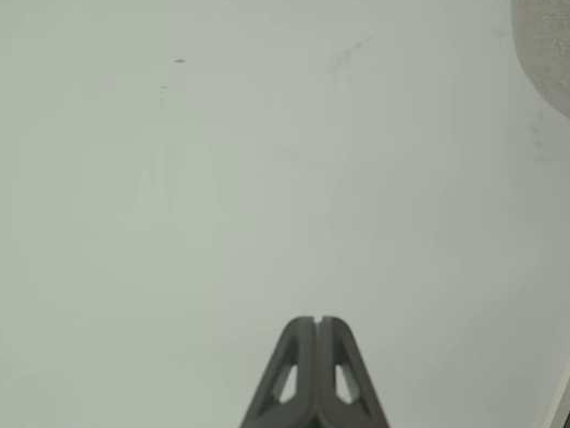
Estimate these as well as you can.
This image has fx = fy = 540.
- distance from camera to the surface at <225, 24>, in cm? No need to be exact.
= 55
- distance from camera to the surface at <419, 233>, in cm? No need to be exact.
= 62
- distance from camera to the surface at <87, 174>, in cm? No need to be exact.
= 60
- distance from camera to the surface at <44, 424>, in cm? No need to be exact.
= 72
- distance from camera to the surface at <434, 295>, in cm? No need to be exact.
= 65
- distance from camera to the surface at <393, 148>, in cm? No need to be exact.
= 59
